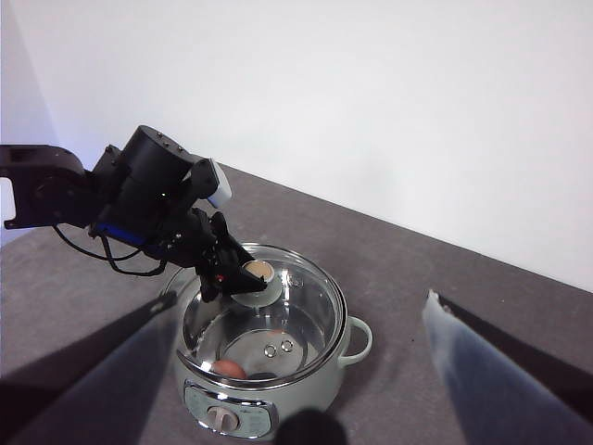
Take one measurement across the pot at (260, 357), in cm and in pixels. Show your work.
Real span ≈ 24.3 cm
Edges: (177, 380), (341, 291)
Span in pixels = √((341 − 177)² + (380 − 291)²) = 187 px
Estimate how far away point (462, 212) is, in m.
0.85
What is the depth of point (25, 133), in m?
1.31
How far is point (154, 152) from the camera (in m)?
0.39
